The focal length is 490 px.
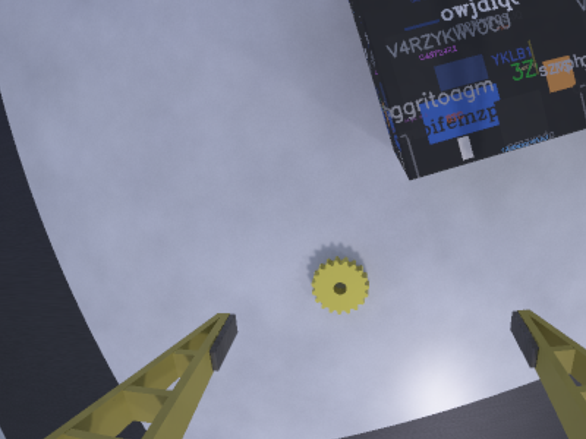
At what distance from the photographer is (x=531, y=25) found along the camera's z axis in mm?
122

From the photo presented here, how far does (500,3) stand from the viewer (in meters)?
0.122

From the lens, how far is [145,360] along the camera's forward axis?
268 mm

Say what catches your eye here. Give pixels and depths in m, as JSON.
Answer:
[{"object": "gear", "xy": [343, 275], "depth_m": 0.229}, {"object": "box", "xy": [545, 5], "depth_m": 0.120}]

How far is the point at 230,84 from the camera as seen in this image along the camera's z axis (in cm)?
22.1

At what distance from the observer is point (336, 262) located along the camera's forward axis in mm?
228

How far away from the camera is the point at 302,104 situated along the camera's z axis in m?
0.219

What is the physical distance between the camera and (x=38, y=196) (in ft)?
0.827

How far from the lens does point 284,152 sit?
0.226 metres
